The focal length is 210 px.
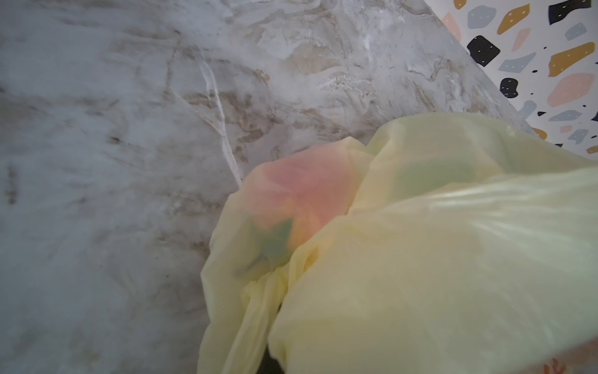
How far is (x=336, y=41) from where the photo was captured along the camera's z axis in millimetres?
207

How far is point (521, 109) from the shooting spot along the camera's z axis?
0.43 m

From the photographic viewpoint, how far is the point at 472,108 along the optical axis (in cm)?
31.1

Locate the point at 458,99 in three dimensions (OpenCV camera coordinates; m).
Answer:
(0.231, -0.124, 0.298)

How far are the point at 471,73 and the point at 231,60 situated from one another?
392 mm

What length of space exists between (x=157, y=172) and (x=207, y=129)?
3.8 centimetres

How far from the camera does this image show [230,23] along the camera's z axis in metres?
0.16

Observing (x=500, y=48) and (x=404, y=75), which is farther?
(x=500, y=48)

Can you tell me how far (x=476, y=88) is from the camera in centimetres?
33.4

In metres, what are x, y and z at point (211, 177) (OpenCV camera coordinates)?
(-0.051, -0.008, 0.127)

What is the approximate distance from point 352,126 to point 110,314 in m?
0.20

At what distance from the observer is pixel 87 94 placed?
0.11m

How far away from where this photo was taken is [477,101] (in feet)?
1.07

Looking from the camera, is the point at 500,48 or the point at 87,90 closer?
the point at 87,90

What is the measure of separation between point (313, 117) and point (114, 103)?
0.419 feet

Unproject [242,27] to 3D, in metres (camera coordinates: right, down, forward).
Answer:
(-0.041, -0.118, 0.161)

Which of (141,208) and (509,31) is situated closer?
(141,208)

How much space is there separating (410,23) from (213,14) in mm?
268

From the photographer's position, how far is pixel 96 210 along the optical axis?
0.330ft

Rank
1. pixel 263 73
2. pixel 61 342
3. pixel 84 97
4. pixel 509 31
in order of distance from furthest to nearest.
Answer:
pixel 509 31 → pixel 263 73 → pixel 84 97 → pixel 61 342

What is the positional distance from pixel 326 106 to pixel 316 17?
90 millimetres

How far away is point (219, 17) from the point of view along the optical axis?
154 mm

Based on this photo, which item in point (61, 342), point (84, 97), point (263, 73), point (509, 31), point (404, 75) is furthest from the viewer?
point (509, 31)
